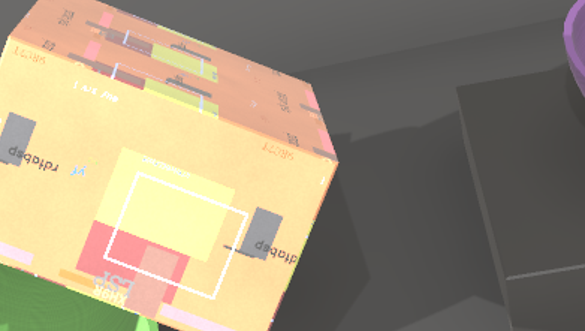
### I'd like the distance from the camera to the box at pixel [142, 169].
Options: 1225 mm | 810 mm | 1853 mm | 535 mm
535 mm

### distance from camera to pixel [513, 282]?
Options: 622 mm | 1354 mm | 6427 mm | 2950 mm
622 mm

### Given 400 mm, is pixel [335, 180] nearer the camera than that?
Options: Yes | No
No

### Given pixel [208, 14] and pixel [308, 312], return the one farther from the camera.
Options: pixel [208, 14] | pixel [308, 312]
pixel [208, 14]

